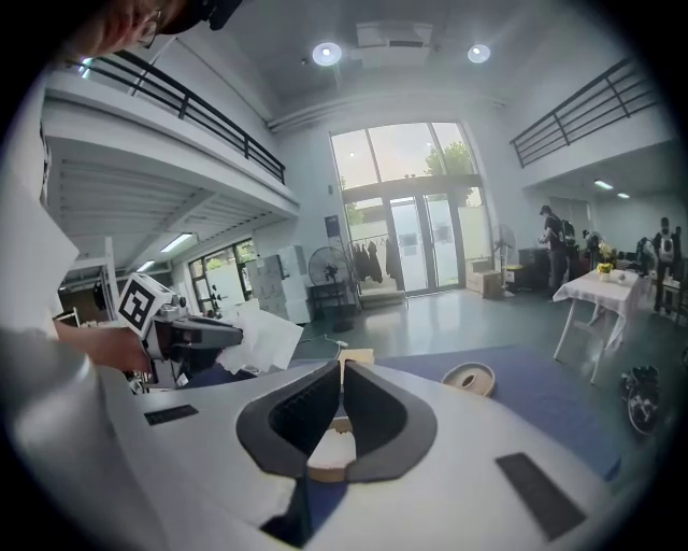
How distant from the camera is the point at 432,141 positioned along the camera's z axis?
3.10m

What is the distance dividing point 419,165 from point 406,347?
13.155 ft

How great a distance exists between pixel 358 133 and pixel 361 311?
4405 mm

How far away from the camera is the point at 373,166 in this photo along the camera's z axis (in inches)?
134.04

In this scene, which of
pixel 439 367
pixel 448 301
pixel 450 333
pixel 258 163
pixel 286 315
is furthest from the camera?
pixel 286 315

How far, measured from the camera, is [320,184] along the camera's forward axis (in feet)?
11.05

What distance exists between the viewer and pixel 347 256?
3518mm

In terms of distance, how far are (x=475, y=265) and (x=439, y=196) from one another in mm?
1828

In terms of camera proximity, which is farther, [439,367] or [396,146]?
[396,146]

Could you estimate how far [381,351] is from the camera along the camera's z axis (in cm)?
206.5

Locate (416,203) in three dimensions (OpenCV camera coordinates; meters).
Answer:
(1.722, -1.755, 3.435)

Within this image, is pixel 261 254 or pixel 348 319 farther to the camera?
pixel 261 254

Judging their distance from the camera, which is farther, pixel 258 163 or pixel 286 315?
pixel 286 315

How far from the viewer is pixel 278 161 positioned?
10.149ft

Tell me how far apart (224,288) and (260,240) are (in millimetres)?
2164

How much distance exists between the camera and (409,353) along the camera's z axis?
189.5 centimetres

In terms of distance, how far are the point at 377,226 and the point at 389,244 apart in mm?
509

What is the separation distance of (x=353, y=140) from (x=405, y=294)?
407.1 centimetres

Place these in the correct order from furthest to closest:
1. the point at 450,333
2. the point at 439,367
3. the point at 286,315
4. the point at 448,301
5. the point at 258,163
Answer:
the point at 286,315, the point at 448,301, the point at 258,163, the point at 450,333, the point at 439,367

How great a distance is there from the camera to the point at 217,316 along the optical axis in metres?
4.30

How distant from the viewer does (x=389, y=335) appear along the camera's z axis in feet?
7.92

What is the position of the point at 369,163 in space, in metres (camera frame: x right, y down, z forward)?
(0.623, -2.780, 3.403)

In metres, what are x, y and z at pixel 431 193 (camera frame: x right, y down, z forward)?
(2.106, -2.038, 3.338)
